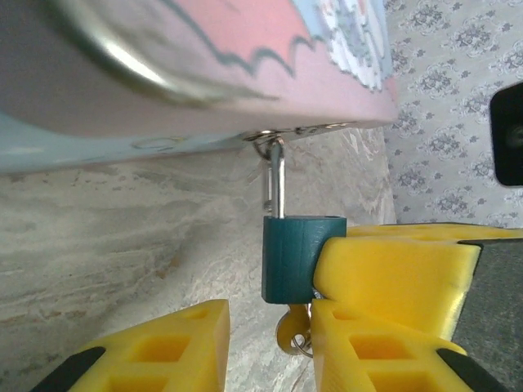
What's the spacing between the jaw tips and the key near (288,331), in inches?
0.5 in in a straight line.
